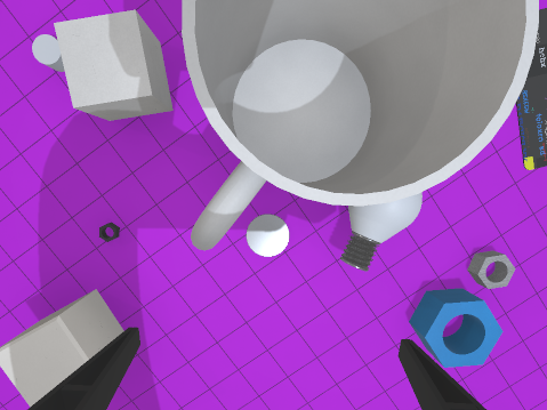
Give the up/down error between the gripper's forward axis and the block at (x=57, y=346), measured in the wrist camera view. Answer in a sentence. The up/down offset of the block at (x=57, y=346) from the tool axis, in the gripper frame, is 3.8 cm down.
What lateral offset separates the cube at (x=113, y=66) from the gripper's fingertips? Answer in a sentence. Centering the tool tip on the cube at (x=113, y=66) calls for a sideways translation of 7.1 cm left.
Which way and how far, horizontally and vertically, to line the fingers up with the bulb at (x=377, y=227)? Answer in a sentence. You point straight at the bulb at (x=377, y=227) after moving 5.3 cm right and 1.5 cm up.
The nut at (x=105, y=235) or the coin at (x=267, y=235): which one is nearer the fingertips? Answer in a sentence. If you compare the nut at (x=105, y=235) and the coin at (x=267, y=235), the one nearest the gripper jaws is the coin.
